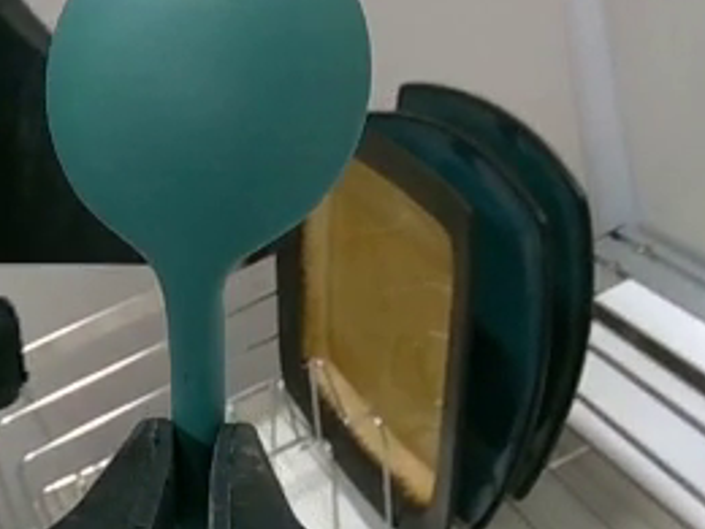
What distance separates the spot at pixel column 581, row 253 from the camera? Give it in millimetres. 467
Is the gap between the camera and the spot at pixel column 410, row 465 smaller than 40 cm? no
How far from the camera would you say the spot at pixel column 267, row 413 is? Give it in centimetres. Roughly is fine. 67
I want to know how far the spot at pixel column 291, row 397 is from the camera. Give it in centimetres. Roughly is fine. 65
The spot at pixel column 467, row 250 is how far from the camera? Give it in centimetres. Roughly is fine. 44
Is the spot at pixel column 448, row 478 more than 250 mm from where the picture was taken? yes
